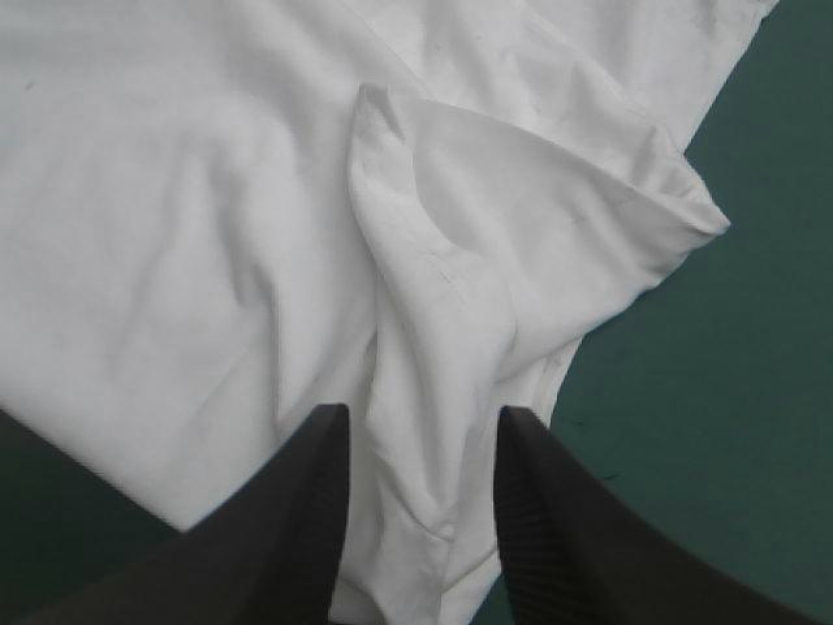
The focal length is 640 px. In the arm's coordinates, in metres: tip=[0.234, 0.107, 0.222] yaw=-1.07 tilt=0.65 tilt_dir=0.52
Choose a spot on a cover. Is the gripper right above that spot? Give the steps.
Cover: pixel (449, 306)
Spot straight below the gripper: (420, 461)
Offset right in the image ≈ 0.011 m
Offset up in the image ≈ 0.055 m
Image right, in the arm's axes = (cos(yaw), sin(yaw)) = (cos(-1.07), sin(-1.07)) = (0.480, -0.877)
Image up, in the arm's axes = (-sin(yaw), cos(yaw)) = (0.877, 0.480)
Move = offset right × image right + offset up × image up = 0.011 × (0.480, -0.877) + 0.055 × (0.877, 0.480) = (0.054, 0.017) m
Target = tip + move = (0.234, 0.107) + (0.054, 0.017) = (0.288, 0.124) m
Distance to move = √(0.054² + 0.017²) = 0.057 m
Lined up (within 0.02 m)? 0.057 ≥ 0.02, so no
